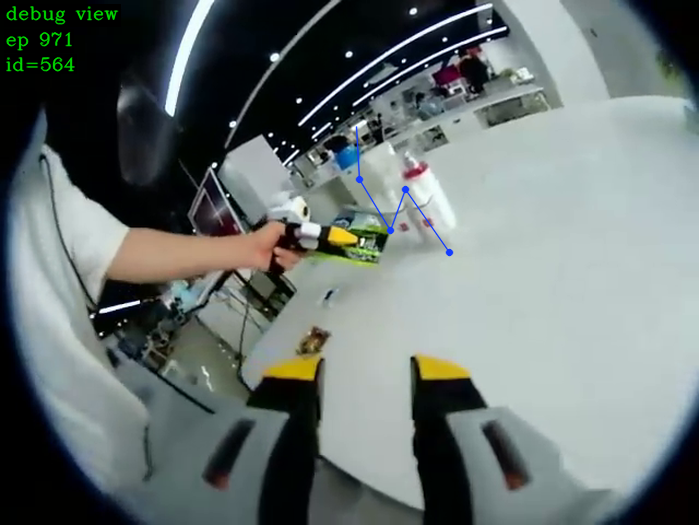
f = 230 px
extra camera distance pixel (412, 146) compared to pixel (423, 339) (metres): 2.65
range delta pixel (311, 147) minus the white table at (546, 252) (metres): 4.73
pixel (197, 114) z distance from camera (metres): 2.14
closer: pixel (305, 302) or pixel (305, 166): pixel (305, 302)
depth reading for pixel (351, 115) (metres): 4.92
